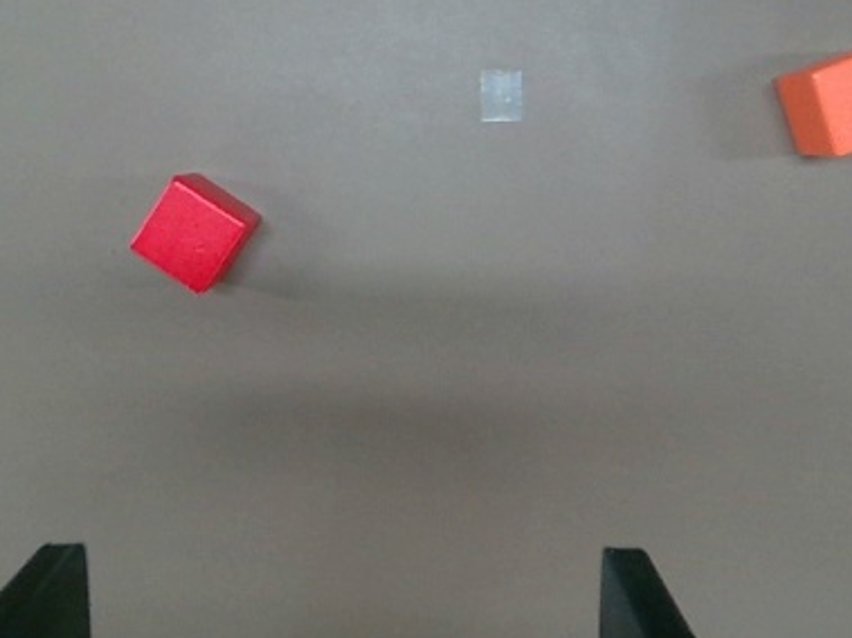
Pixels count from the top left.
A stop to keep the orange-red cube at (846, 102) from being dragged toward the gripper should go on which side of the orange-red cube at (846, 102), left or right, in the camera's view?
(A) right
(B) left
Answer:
(B)
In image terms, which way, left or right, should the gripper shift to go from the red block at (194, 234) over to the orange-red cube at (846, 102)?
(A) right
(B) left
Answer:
(A)
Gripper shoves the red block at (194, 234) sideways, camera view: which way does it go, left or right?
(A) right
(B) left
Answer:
(B)
